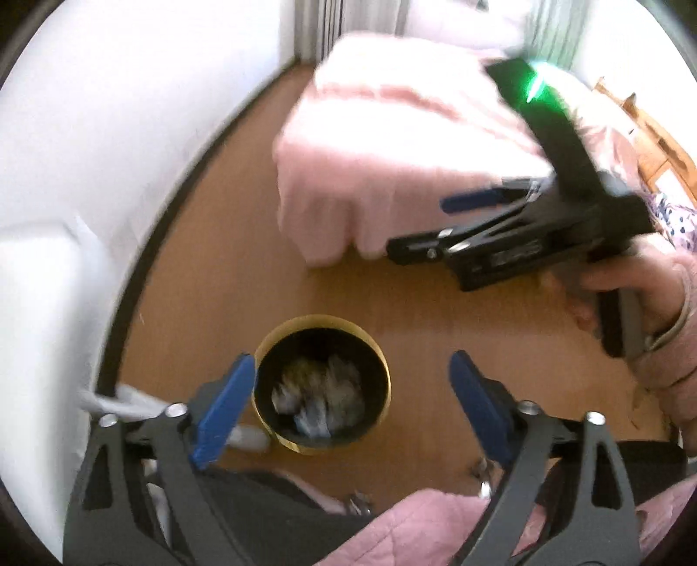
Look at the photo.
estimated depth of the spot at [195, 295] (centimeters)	75.9
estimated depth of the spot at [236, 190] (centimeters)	101.7
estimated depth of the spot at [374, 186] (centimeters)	48.7
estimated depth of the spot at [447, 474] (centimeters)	53.2
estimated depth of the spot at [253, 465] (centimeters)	53.0
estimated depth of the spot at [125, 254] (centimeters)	66.0
